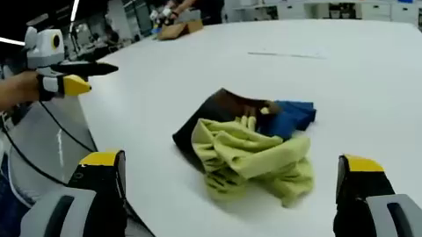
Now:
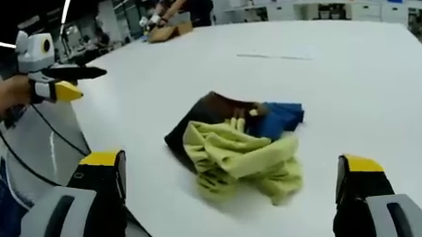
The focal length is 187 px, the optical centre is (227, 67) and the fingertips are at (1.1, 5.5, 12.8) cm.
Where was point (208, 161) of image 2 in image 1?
[217, 161]
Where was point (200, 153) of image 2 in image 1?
[209, 152]
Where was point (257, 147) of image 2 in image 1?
[268, 147]
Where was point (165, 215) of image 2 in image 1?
[170, 215]
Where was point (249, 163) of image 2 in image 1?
[259, 163]
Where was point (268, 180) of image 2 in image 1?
[279, 181]
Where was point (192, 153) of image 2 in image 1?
[201, 151]
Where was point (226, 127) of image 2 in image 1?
[236, 126]
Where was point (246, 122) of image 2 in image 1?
[257, 120]
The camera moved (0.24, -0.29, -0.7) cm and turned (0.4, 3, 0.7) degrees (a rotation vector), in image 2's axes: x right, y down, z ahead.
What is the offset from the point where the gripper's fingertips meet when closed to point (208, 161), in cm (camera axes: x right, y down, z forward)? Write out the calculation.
In image 1: (217, 161)
Lens distortion: too large to triangulate
Depth by eye ~ 19.5 cm
Right of the camera ~ -2.1 cm
Down from the camera ~ 10.8 cm
Offset = (right, down, depth) - fingertips = (-2.1, 10.8, 19.5) - (1.1, 5.5, 12.8) = (-3.2, 5.3, 6.7) cm
Is that point where the fingertips would close? no
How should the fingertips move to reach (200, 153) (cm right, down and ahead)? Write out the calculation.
In image 1: (209, 152)
Lens distortion: small
Corrected for the turn = (209, 152) rotated by (-0.4, -3, -0.7) degrees = (200, 154)
Disparity in y = 154 - 153 = 1 px, too small to triangulate
Depth by eye ~ 20.3 cm
Right of the camera ~ -3.2 cm
Down from the camera ~ 10.1 cm
Offset = (right, down, depth) - fingertips = (-3.2, 10.1, 20.3) - (1.1, 5.5, 12.8) = (-4.3, 4.6, 7.5) cm
Is that point where the fingertips would close? no
